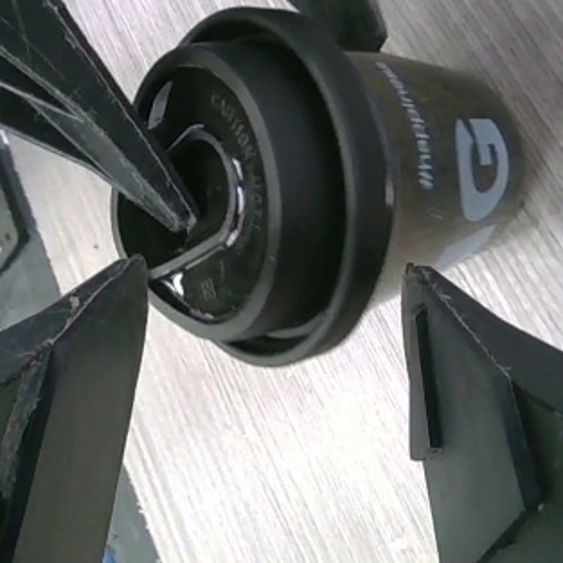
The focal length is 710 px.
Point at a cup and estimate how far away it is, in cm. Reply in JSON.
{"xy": [339, 168], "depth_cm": 14.6}
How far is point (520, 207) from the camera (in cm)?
22.1
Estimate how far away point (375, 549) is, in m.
0.285
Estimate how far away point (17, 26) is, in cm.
13.4
